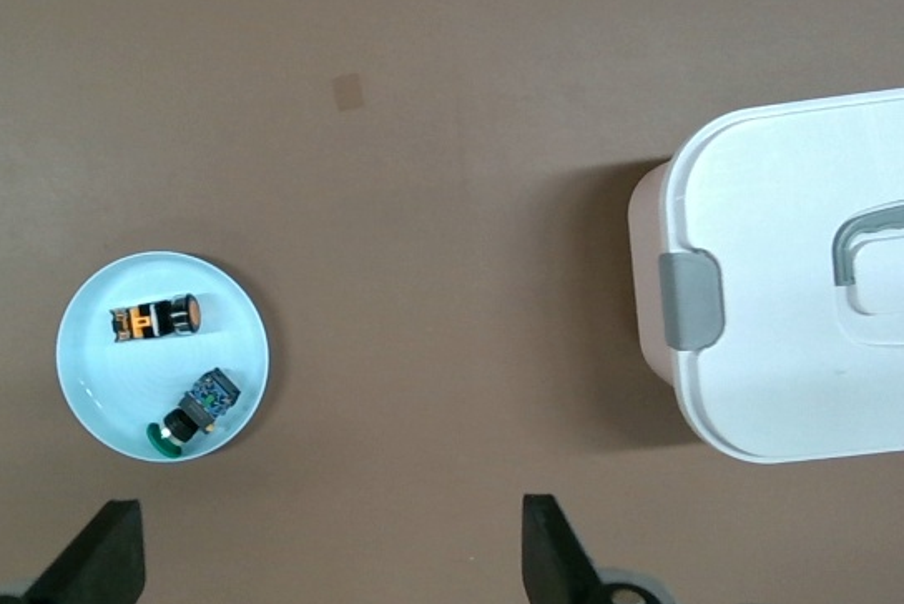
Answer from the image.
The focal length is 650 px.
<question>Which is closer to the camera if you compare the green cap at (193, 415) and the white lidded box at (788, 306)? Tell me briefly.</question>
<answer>That would be the white lidded box.</answer>
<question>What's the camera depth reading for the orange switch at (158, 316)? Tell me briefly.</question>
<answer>I'd say 53.6 centimeters.</answer>
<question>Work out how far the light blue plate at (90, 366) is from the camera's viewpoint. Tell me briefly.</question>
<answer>I'd estimate 57.5 centimeters.</answer>
